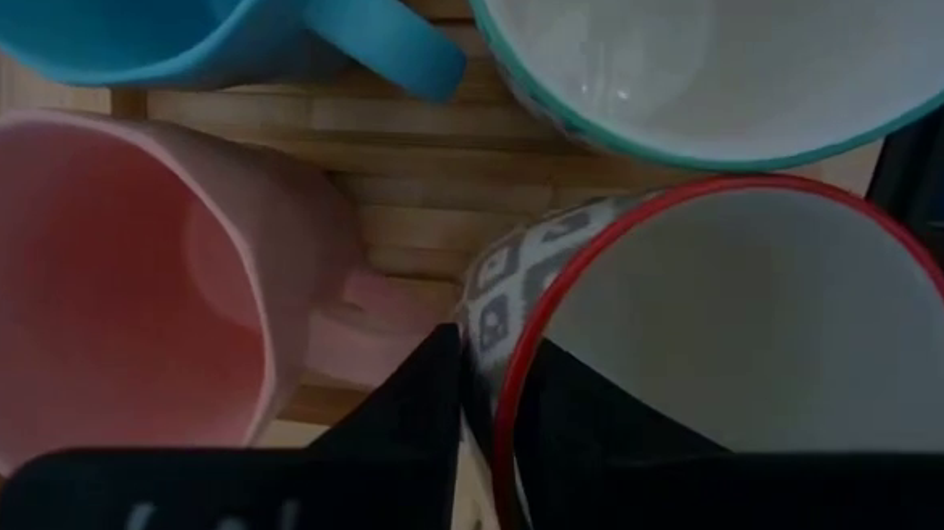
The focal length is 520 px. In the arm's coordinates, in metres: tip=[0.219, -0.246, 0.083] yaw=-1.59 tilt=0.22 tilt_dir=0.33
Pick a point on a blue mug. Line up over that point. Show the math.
Blue mug: at (187, 26)
Spot straight below the gripper: (486, 277)
Error right in the image ≈ -0.094 m
Error up in the image ≈ 0.085 m
Image right, in the arm's axes = (cos(yaw), sin(yaw)) = (cos(-1.59), sin(-1.59)) = (-0.019, -1.000)
Image up, in the arm's axes = (-sin(yaw), cos(yaw)) = (1.000, -0.019)
Move = error right × image right + error up × image up = -0.094 × (-0.019, -1.000) + 0.085 × (1.000, -0.019) = (0.087, 0.092) m
New position = tip + move = (0.219, -0.246) + (0.087, 0.092) = (0.306, -0.154) m
Distance to move = √(0.087² + 0.092²) = 0.127 m
Already lined up (within 0.02 m)? 0.127 ≥ 0.02, so no
